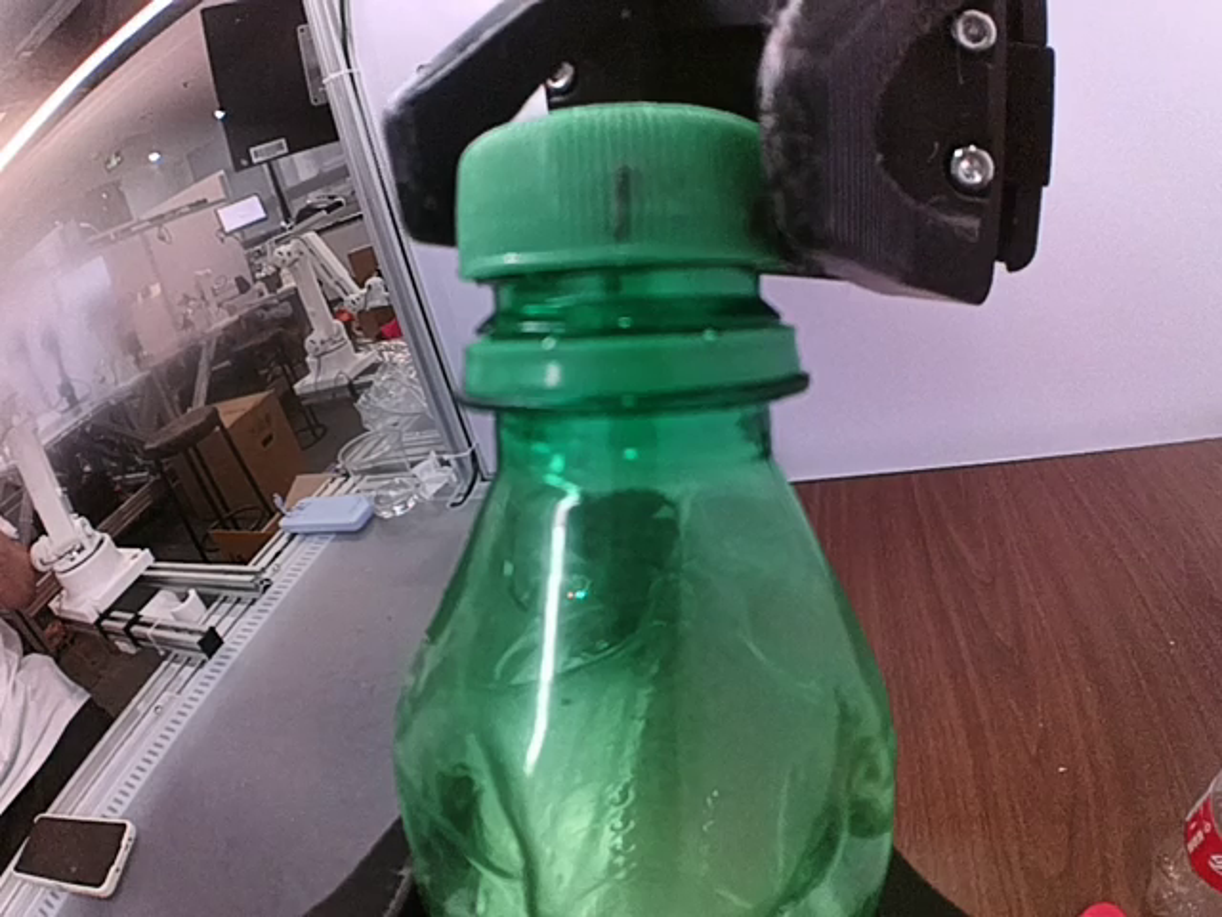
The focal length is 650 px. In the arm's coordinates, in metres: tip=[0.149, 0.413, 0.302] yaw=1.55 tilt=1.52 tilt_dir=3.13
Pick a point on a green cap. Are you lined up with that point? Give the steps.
Green cap: at (604, 186)
Going straight down, the gripper lands at: (630, 801)
Offset right in the picture ≈ 0.015 m (measured parallel to the ground, though from here the point appears left of the landing spot)
Offset up in the picture ≈ -0.009 m (measured parallel to the ground, though from here the point appears above the landing spot)
Picture right, in the arm's axes = (cos(yaw), sin(yaw)) = (cos(1.55), sin(1.55)) = (0.021, 1.000)
Picture up, in the arm's axes = (-sin(yaw), cos(yaw)) = (-1.000, 0.021)
Move = offset right · picture right + offset up · picture up = 0.015 · (0.021, 1.000) + (-0.009) · (-1.000, 0.021) = (0.009, 0.015) m
Goal = tip + move = (0.149, 0.413) + (0.009, 0.015) = (0.158, 0.428) m
Length of the move = √(0.009² + 0.015²) = 0.017 m
Lined up (within 0.02 m)? 0.017 < 0.02, so yes
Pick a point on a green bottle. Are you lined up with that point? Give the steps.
Green bottle: at (646, 721)
Going straight down, the gripper lands at: (630, 801)
Offset right in the picture ≈ 0.010 m
Offset up in the picture ≈ -0.024 m (measured parallel to the ground, though from here the point appears above the landing spot)
Picture right, in the arm's axes = (cos(yaw), sin(yaw)) = (cos(1.55), sin(1.55)) = (0.021, 1.000)
Picture up, in the arm's axes = (-sin(yaw), cos(yaw)) = (-1.000, 0.021)
Move = offset right · picture right + offset up · picture up = 0.010 · (0.021, 1.000) + (-0.024) · (-1.000, 0.021) = (0.024, 0.009) m
Goal = tip + move = (0.149, 0.413) + (0.024, 0.009) = (0.173, 0.422) m
Length of the move = √(0.024² + 0.009²) = 0.026 m
Lined up (within 0.02 m)? 0.026 ≥ 0.02, so no
